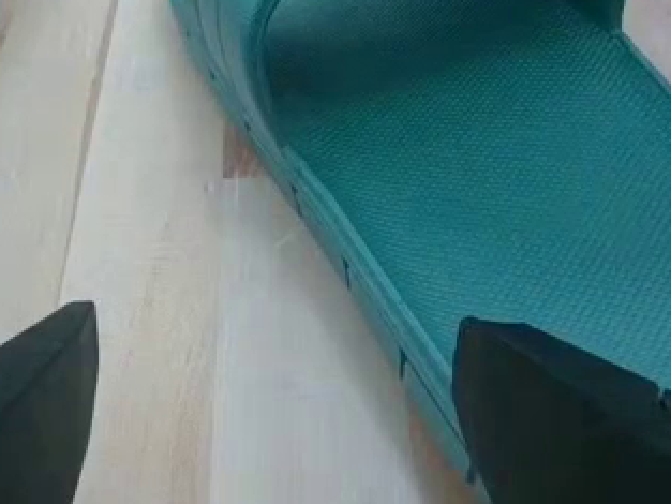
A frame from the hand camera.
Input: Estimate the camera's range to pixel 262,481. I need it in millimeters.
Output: 155 millimeters
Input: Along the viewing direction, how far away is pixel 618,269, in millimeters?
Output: 159 millimeters
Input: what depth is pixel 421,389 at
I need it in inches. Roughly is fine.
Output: 6 inches
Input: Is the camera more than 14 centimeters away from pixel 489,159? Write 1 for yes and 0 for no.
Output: 1
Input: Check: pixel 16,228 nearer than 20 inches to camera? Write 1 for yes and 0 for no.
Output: 1
